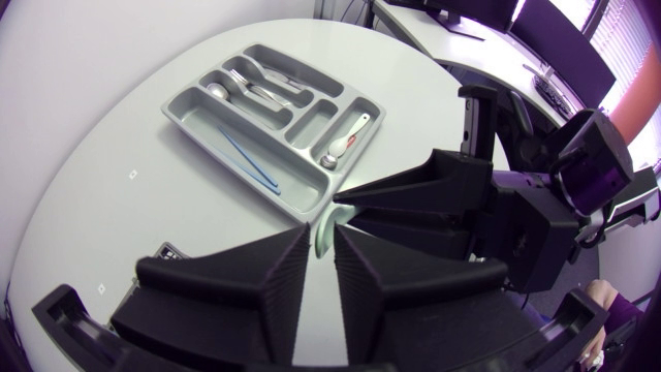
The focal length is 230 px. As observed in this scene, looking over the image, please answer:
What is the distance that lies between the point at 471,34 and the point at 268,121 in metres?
1.206

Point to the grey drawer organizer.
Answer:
(197,127)

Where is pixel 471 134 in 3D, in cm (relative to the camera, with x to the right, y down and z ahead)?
(9.5, -2.1, 12.5)

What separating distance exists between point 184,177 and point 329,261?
28.4 cm

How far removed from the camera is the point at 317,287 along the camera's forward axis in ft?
0.992

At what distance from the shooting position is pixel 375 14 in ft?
3.535

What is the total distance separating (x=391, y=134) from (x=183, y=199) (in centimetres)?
41.3

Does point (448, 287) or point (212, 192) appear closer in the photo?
point (448, 287)

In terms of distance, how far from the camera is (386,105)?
50.6 cm

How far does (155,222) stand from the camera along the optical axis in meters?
0.314

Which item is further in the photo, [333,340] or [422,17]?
[422,17]

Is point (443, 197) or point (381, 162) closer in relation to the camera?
point (443, 197)

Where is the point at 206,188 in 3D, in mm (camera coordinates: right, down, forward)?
(-192, 33, 358)

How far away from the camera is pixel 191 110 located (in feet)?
1.414

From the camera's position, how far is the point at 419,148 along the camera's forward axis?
0.453 m

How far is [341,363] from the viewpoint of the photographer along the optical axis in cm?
24.5

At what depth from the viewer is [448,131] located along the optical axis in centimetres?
49.3

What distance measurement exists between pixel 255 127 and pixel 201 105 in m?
0.163
